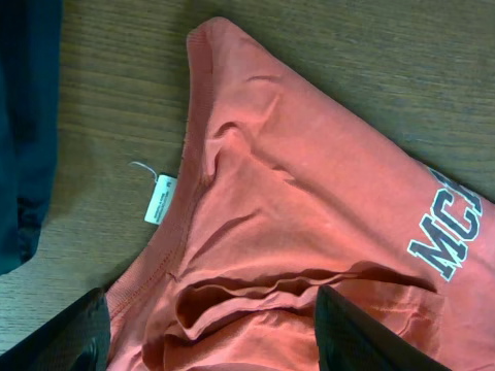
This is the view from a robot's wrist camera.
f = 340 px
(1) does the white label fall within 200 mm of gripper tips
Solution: yes
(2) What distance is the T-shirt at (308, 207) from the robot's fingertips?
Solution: about 133 mm
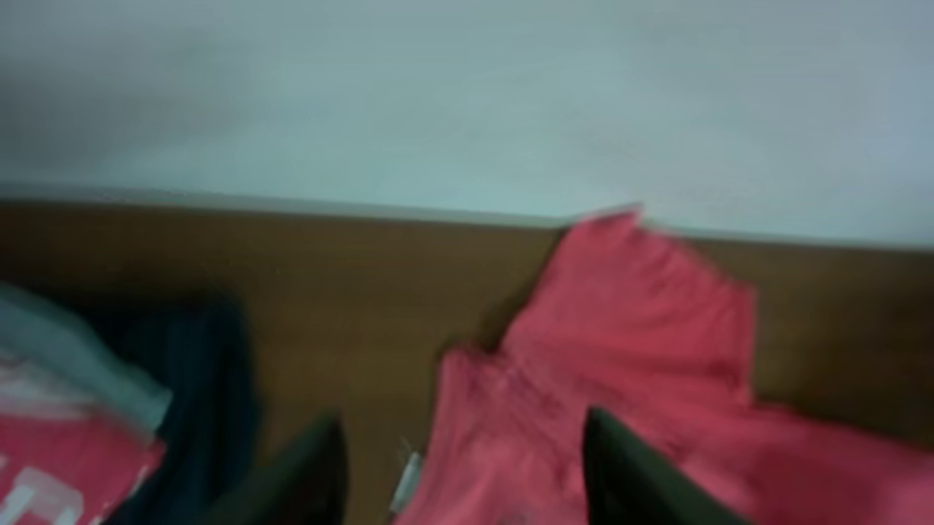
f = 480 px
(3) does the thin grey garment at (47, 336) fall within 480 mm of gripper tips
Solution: yes
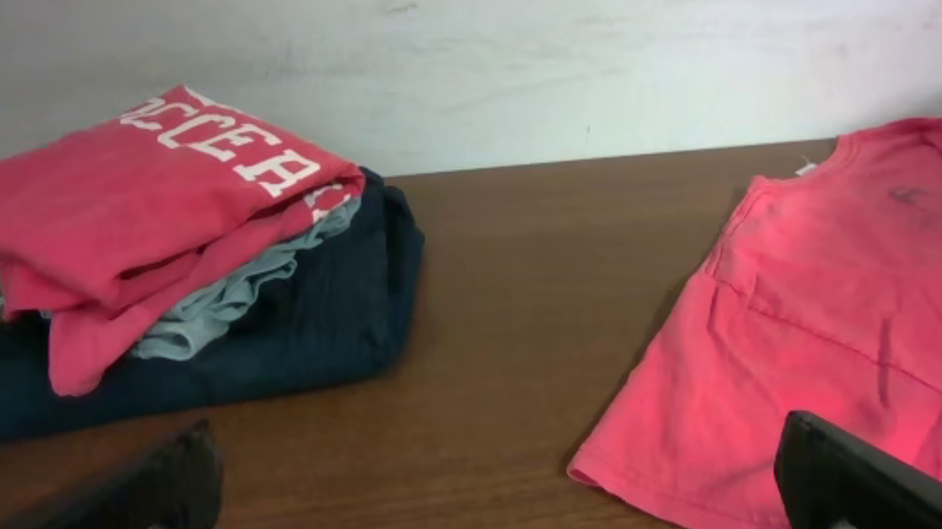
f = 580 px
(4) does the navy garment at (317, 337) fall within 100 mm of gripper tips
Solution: no
